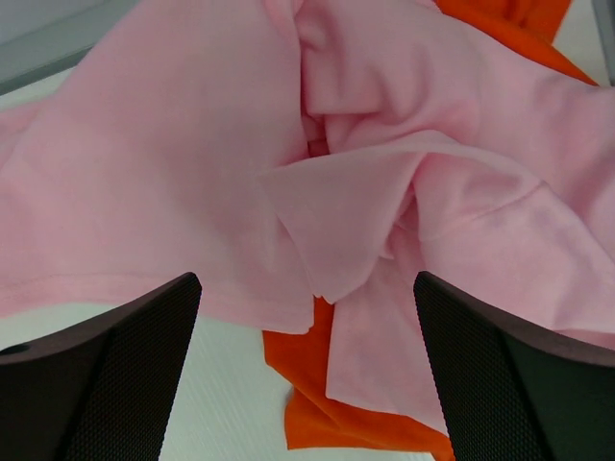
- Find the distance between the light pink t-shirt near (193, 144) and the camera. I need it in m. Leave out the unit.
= 0.212
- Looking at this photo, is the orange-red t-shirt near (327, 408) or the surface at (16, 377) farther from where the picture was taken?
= orange-red t-shirt near (327, 408)
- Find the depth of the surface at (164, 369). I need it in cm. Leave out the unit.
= 11.4
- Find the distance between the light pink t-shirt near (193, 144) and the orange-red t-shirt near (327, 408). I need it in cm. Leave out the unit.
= 17.9
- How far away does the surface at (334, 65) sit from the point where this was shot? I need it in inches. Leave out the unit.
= 7.1
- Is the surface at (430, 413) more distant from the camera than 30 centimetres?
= no
